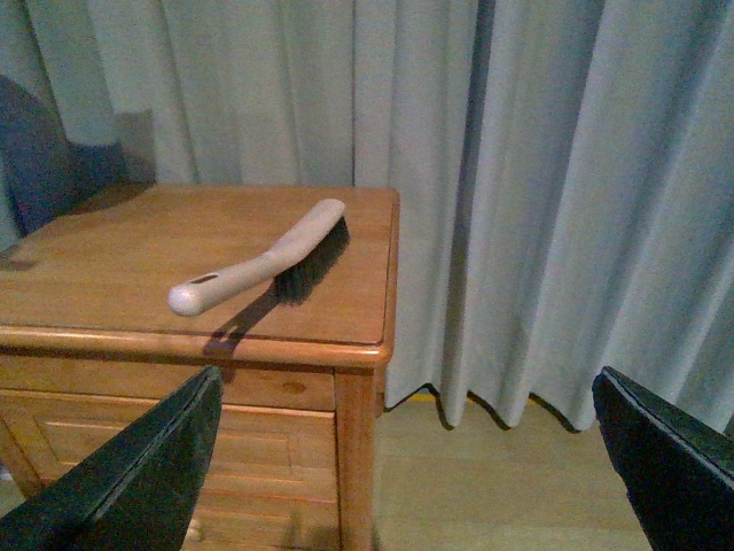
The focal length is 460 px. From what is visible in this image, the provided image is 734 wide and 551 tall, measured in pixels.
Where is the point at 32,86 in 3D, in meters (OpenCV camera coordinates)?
(-0.509, -0.296, 0.689)

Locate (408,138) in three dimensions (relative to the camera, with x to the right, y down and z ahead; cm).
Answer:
(6.6, -22.2, 71.1)

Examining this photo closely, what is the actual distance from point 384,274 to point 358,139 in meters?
0.311

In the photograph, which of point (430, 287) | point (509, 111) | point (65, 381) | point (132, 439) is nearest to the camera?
point (132, 439)

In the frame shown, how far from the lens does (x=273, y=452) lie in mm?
503

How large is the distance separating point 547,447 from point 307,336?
2.560 ft

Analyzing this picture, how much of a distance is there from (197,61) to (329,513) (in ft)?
2.201

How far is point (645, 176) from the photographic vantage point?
0.713m

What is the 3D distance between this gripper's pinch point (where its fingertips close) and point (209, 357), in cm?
37.9

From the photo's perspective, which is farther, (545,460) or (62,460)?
(545,460)

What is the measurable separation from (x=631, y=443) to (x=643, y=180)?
76.3 cm

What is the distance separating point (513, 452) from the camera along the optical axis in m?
0.966

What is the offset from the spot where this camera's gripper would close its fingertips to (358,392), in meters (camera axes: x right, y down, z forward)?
(-0.016, 0.084, 0.339)

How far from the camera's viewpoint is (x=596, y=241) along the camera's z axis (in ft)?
2.627

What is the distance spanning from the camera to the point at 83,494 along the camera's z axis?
6.4cm

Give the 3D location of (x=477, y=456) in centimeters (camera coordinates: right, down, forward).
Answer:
(23.4, 36.9, 95.7)

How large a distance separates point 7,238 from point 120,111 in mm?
257

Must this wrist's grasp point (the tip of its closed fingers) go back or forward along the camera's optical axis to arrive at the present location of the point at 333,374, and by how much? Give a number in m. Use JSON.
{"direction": "forward", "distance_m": 0.333}

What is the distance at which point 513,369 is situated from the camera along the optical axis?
3.139 feet

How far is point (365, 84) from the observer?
67.8 cm

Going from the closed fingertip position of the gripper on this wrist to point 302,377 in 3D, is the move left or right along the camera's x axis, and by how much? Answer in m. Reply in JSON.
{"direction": "left", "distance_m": 0.070}

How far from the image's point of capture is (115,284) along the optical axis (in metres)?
0.501

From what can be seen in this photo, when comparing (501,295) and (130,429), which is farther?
(501,295)

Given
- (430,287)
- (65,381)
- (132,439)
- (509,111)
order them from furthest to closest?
(430,287) → (509,111) → (65,381) → (132,439)

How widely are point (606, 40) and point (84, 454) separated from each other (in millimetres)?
841

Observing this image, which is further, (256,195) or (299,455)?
(256,195)

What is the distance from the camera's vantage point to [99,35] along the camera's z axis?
66.1cm
